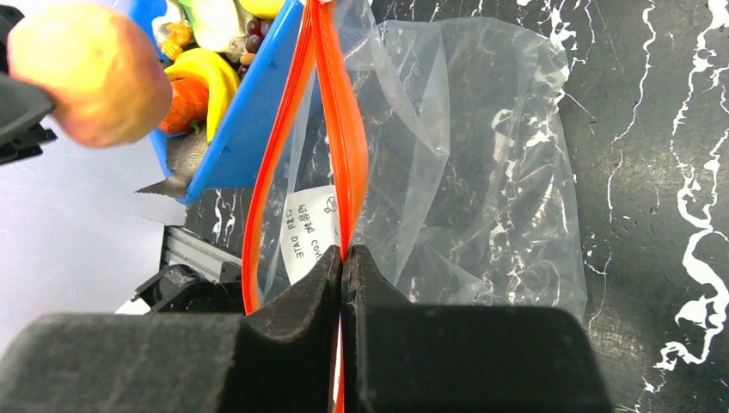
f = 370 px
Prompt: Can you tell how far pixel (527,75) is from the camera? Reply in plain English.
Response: About 31.9 cm from the camera.

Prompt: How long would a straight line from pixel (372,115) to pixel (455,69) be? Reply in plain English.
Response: Best guess: 10.2 cm.

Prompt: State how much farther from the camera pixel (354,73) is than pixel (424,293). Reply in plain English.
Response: 6.5 cm.

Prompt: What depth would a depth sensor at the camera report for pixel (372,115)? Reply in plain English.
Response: 42.0 cm from the camera.

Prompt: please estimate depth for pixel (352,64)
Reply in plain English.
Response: Roughly 43.4 cm from the viewpoint.

